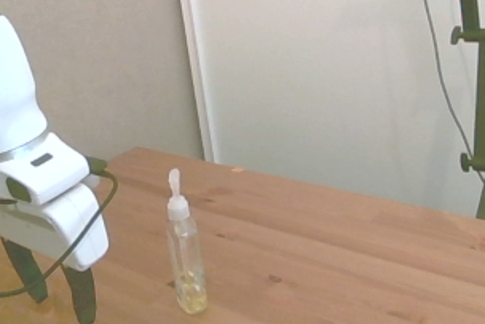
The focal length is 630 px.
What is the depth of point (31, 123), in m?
0.616
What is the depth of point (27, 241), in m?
0.659
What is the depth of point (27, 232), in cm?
65.0
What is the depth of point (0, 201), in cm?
63.3
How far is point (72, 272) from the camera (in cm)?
64.0
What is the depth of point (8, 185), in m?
0.599
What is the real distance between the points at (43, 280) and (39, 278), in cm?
0.7
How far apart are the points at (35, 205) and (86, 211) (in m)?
0.048
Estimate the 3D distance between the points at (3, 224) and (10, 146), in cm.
12.7
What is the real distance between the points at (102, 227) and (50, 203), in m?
0.059
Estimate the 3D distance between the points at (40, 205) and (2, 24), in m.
0.172
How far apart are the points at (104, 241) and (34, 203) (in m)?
0.078
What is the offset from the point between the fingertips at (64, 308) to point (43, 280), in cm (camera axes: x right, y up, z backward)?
-3.0, 2.5, -2.4
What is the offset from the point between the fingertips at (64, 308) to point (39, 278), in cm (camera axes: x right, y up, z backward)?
-3.4, 2.8, -1.9
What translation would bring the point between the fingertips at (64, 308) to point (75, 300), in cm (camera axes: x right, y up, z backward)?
2.5, 2.7, 5.2
